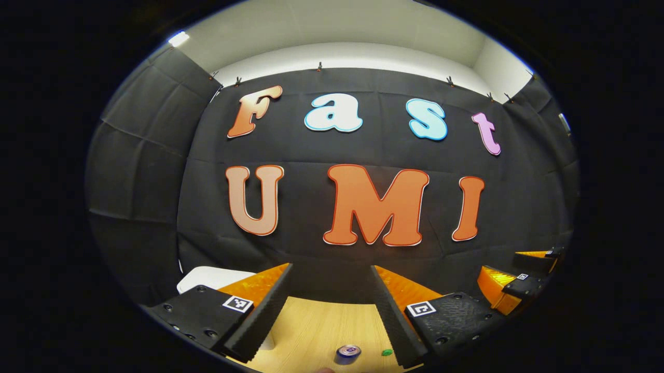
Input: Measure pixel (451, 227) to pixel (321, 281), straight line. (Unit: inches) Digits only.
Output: 22.5
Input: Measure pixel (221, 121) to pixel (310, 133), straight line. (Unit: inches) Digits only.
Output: 23.7
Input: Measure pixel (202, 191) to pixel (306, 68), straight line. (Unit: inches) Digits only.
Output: 40.6
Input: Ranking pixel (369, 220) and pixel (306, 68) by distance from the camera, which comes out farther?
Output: pixel (306, 68)
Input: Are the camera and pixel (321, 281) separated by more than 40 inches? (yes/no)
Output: No
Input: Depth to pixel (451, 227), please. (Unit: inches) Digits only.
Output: 18.2
